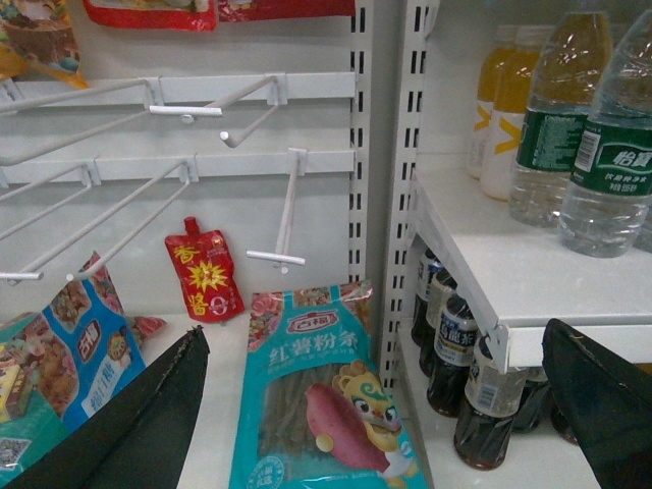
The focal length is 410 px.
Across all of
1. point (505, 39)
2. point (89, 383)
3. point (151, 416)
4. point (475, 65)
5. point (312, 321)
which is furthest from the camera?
point (312, 321)

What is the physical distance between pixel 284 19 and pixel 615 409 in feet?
1.719

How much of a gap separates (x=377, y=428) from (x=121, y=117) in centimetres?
49.2

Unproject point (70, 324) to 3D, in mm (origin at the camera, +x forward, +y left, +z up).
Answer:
(379, 246, -63)

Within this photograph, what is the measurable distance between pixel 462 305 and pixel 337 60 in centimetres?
34.4

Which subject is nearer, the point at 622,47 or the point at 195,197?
the point at 622,47

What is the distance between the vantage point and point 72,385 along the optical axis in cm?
36.9

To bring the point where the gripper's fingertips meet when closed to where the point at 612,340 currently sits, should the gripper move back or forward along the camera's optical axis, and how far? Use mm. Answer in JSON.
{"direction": "forward", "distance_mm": 200}

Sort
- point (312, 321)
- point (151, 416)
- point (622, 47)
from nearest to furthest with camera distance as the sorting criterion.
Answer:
point (151, 416) → point (622, 47) → point (312, 321)

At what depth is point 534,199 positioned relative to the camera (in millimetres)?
420

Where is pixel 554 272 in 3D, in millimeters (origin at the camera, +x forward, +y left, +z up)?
(354, -190, -14)

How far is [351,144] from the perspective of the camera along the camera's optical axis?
22.91 inches

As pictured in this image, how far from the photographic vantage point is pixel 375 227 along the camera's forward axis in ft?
2.183

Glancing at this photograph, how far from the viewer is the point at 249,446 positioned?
45.1 cm

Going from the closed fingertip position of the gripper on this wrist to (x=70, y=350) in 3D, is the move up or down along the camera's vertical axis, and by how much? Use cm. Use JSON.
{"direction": "down", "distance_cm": 6.4}

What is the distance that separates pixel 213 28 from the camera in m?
0.449

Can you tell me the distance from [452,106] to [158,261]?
0.491m

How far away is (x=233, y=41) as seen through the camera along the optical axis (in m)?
0.486

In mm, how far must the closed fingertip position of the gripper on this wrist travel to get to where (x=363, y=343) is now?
476

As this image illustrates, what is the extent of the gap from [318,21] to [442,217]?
0.281 meters

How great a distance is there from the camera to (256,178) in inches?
22.88

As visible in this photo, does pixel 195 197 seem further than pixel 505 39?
Yes

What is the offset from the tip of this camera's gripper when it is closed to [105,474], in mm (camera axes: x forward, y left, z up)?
(-38, 44, -10)

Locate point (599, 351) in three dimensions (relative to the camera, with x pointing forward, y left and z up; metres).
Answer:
(0.085, -0.055, -0.020)

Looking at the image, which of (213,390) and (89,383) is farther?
(213,390)

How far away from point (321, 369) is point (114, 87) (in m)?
0.422

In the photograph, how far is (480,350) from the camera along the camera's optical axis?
1.454ft
